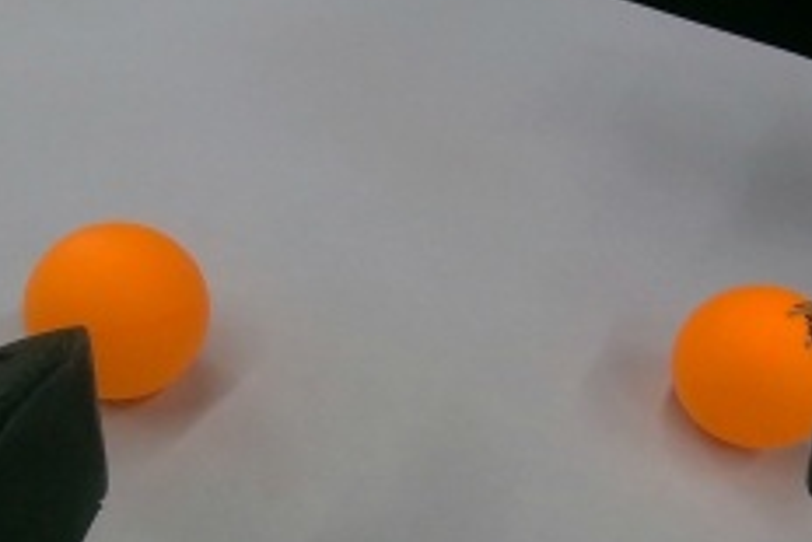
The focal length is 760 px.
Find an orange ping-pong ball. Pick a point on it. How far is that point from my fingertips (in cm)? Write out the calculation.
Where the fingertips would meet: at (443, 358), depth ~ 11.4 cm
Orange ping-pong ball: at (750, 351), depth ~ 17.3 cm
Forward = object depth - fingertip depth = 17.3 - 11.4 = 5.9 cm
Right of the fingertips ~ 7.5 cm
Down from the fingertips ~ 0.2 cm
Straight-line distance = sqrt(forward**2 + right**2 + down**2) = sqrt(5.9**2 + 7.5**2 + 0.2**2) = 9.5 cm
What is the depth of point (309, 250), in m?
0.23
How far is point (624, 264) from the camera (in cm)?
25.3
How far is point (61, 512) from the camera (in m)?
0.08
